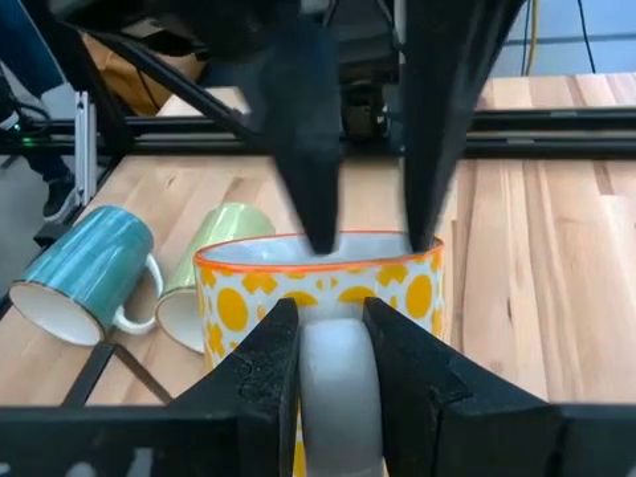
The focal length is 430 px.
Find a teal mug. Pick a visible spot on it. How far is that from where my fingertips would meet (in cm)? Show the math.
Where the fingertips would meet: at (334, 313), depth ≈ 10.9 cm
Teal mug: at (74, 286), depth ≈ 37.6 cm
Forward = object depth − fingertip depth = 37.6 − 10.9 = 26.7 cm
Right of the fingertips ≈ -20.1 cm
Down from the fingertips ≈ 2.2 cm
Total distance = √(forward² + right² + down²) = √(26.7² + (-20.1)² + 2.2²) = 33.5 cm
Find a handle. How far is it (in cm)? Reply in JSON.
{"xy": [135, 329], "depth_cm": 41.5}
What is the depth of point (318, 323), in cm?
10.0
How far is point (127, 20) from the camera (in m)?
0.131
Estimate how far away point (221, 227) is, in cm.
39.0
